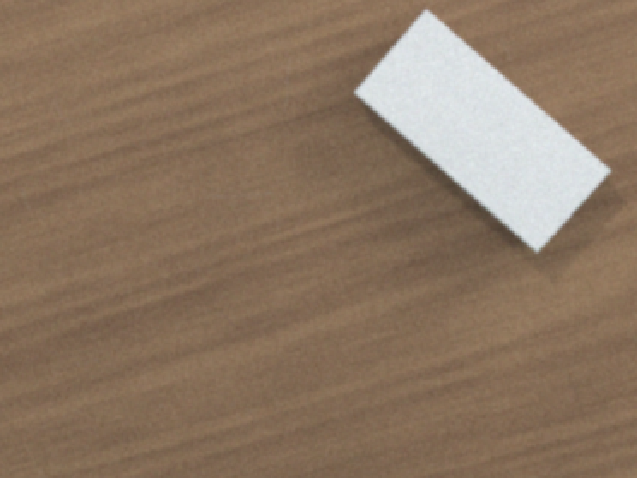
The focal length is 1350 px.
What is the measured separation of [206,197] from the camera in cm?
42.6

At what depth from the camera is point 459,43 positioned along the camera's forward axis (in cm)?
40.0

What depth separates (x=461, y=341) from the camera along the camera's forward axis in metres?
0.422

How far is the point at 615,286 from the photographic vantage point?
418 mm

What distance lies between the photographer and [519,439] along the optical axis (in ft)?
1.386

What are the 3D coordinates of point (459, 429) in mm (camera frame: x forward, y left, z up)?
(424, -45, -60)

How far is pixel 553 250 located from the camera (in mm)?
419

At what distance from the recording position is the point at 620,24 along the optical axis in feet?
1.356

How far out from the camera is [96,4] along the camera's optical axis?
425 mm
